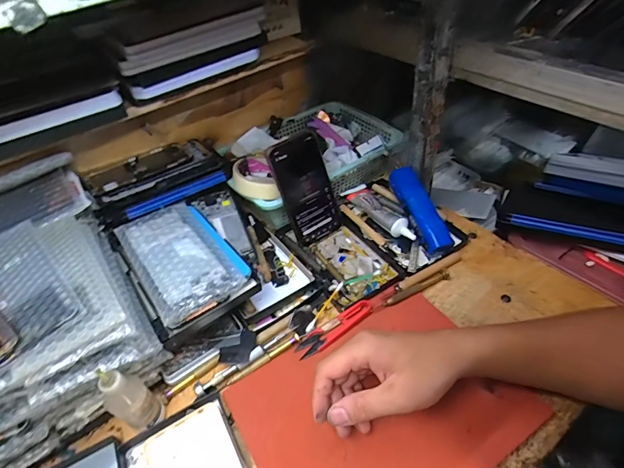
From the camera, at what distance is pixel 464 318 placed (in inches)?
17.34

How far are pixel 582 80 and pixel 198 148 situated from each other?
46.6cm

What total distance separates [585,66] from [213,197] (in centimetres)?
46.2

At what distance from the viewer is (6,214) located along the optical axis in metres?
0.426

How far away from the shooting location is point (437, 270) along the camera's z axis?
480 millimetres

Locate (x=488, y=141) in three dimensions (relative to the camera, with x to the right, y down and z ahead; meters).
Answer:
(0.375, -0.196, 0.813)

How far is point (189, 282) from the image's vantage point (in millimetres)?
400

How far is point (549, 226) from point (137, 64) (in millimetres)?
540

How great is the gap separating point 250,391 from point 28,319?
0.213 m

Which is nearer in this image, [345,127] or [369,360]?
[369,360]

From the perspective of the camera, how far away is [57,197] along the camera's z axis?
44.3 centimetres

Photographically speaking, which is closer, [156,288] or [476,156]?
[156,288]

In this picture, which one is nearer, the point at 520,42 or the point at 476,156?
the point at 520,42

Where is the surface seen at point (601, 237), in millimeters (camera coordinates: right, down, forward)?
(358, 5, 473)

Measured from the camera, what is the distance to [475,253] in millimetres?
504

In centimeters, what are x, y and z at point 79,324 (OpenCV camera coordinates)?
(-19.6, 7.6, 32.2)

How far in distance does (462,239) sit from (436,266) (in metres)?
0.063

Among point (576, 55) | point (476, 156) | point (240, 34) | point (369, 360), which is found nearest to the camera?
point (369, 360)

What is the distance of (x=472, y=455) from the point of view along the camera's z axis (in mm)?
339

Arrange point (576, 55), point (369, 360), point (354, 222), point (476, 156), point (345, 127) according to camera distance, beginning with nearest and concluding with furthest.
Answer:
point (369, 360) → point (576, 55) → point (354, 222) → point (345, 127) → point (476, 156)

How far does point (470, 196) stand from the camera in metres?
0.706

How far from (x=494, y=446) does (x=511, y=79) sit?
14.15 inches

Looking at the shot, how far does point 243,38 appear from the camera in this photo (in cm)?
47.6
